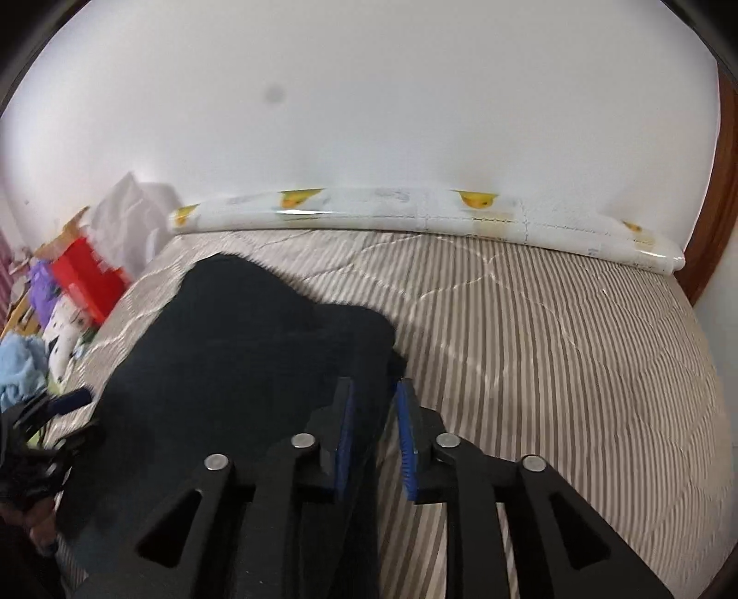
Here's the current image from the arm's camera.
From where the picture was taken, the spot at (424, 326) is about 240 millimeters away.
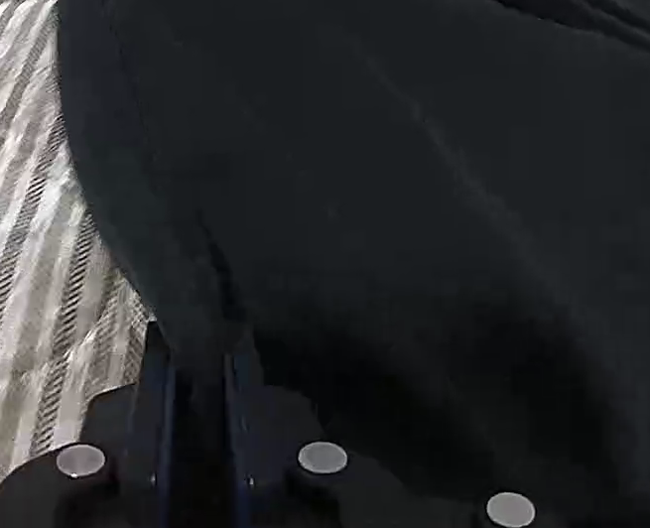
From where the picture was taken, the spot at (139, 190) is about 128 millimeters away.
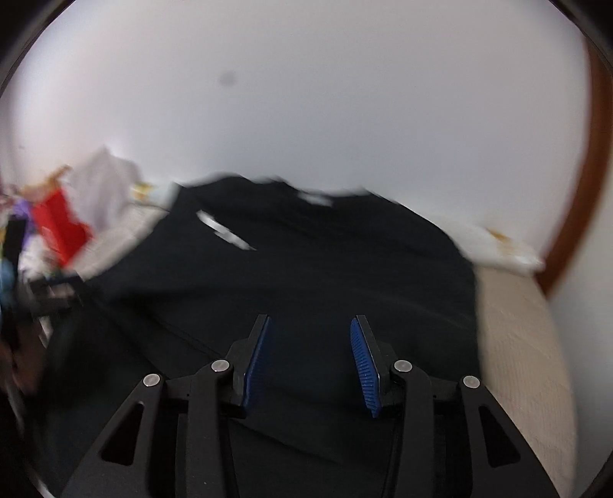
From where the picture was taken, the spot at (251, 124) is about 346 millimeters away.
